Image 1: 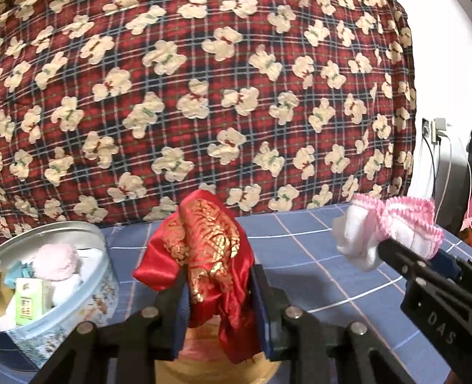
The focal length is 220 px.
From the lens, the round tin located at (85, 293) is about 6.2 inches away.
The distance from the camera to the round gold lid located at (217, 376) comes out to 4.1 inches.
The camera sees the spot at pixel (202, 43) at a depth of 13.2 inches.
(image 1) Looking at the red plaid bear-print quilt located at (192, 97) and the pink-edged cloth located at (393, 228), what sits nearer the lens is the pink-edged cloth.
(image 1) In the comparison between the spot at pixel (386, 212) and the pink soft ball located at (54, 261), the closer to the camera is the spot at pixel (386, 212).
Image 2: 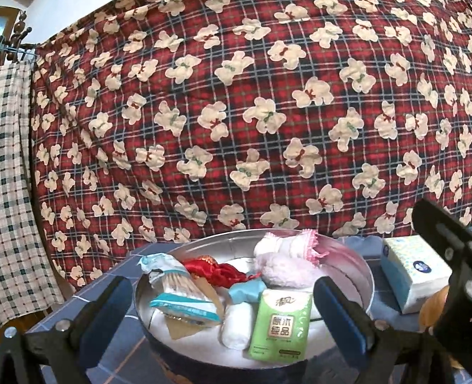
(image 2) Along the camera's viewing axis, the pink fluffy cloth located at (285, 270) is 8.8 inches out.
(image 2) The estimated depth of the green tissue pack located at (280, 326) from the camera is 6.3 inches.
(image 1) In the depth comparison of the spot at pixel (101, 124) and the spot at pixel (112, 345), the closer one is the spot at pixel (112, 345).
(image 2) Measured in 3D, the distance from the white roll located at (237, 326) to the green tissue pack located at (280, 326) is 1.8 inches.
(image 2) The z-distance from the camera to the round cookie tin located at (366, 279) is 7.6 inches.
